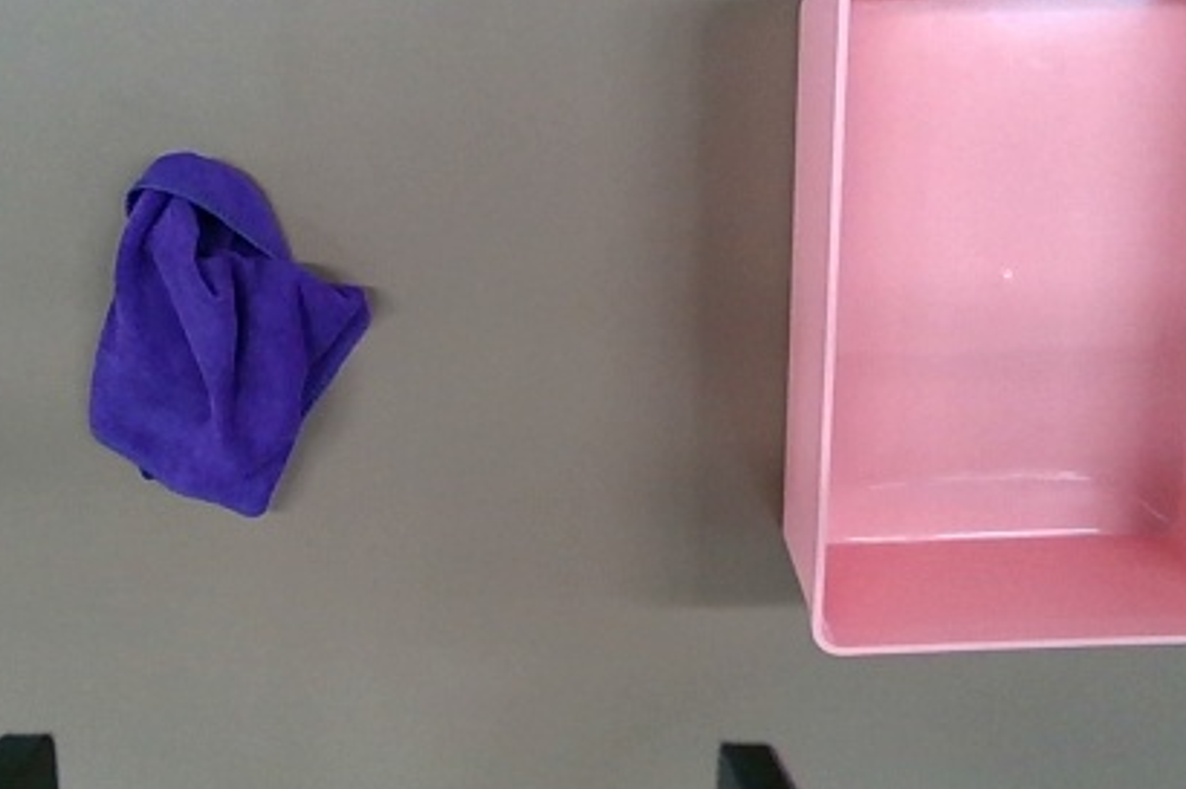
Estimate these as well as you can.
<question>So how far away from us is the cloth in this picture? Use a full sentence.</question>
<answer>Relative to the camera, the cloth sits at a depth of 55.2 cm.</answer>
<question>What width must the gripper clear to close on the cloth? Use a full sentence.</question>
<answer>The real width of the cloth is roughly 11.8 cm.</answer>
